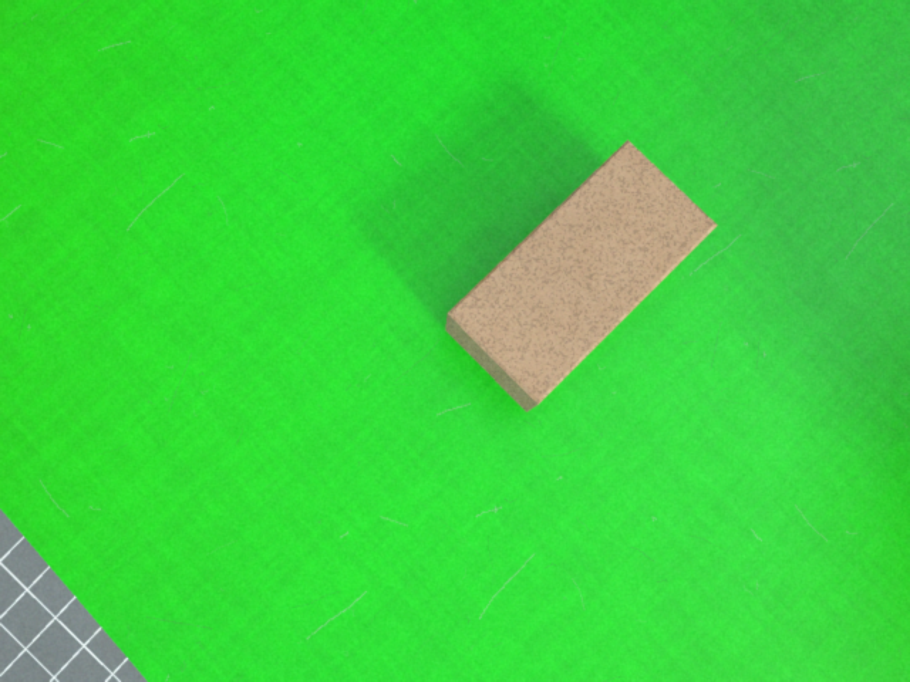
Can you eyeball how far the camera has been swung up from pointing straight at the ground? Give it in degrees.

9°

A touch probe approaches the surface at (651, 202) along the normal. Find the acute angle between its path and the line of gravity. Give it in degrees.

0°

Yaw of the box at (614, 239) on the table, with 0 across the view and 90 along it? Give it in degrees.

45°

